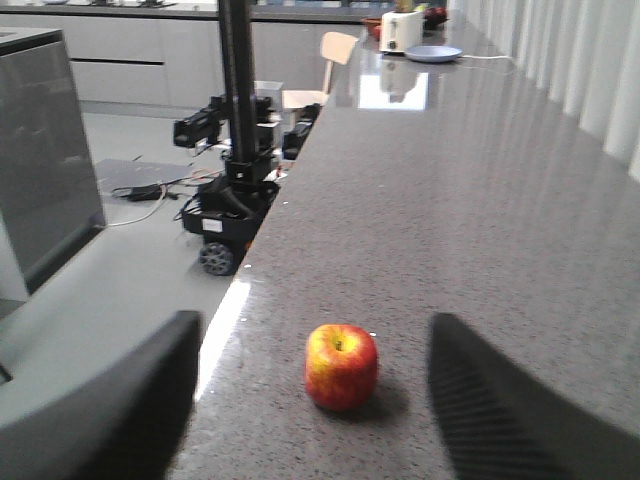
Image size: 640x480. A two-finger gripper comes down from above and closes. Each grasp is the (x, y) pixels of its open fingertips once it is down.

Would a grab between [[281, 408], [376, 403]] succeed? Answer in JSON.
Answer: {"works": false, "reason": "misses"}

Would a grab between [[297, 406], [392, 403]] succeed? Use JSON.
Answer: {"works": false, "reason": "slips"}

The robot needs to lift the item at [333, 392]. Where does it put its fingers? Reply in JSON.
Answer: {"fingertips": [[294, 367], [388, 372]]}

